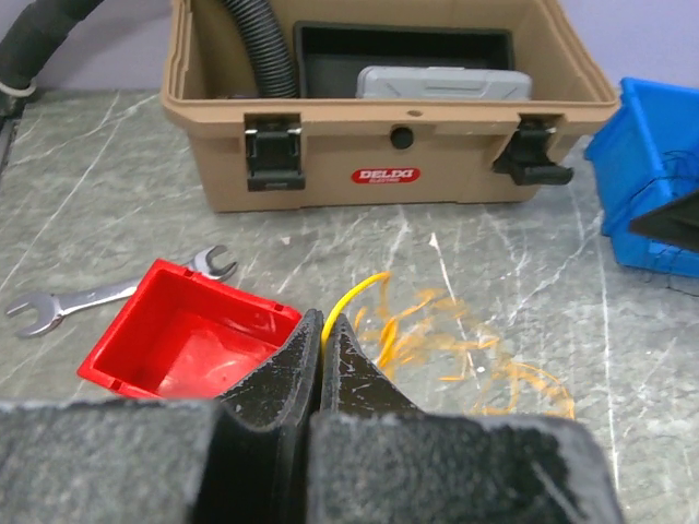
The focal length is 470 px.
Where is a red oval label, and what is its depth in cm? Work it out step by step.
Location: (387, 175)
Endpoints: (352, 175), (419, 175)
Size in pixels = 419 − 352 = 67 px
Actual size ≈ 7.8 cm
Depth = focal length × actual size / size in pixels = 470 × 7.8 / 67 = 54.7 cm
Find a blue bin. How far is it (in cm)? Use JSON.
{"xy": [676, 135], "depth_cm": 65.9}
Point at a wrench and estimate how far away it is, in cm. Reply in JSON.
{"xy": [52, 306], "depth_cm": 47.0}
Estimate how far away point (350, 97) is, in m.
0.598
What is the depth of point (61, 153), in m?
0.580
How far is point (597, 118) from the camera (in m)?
0.461
